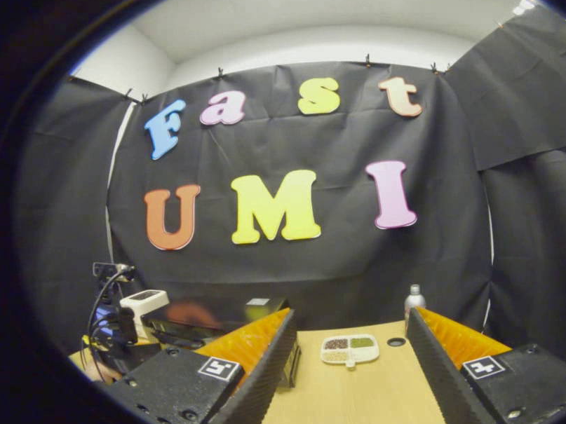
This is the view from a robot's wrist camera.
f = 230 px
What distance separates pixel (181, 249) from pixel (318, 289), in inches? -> 24.8 in
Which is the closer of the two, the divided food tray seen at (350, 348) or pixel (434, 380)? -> pixel (434, 380)
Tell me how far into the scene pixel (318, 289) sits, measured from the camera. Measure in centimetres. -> 82.3 cm
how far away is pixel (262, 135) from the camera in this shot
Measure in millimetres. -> 981 mm
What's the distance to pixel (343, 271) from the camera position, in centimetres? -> 81.7 cm
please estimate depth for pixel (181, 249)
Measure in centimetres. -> 93.7 cm
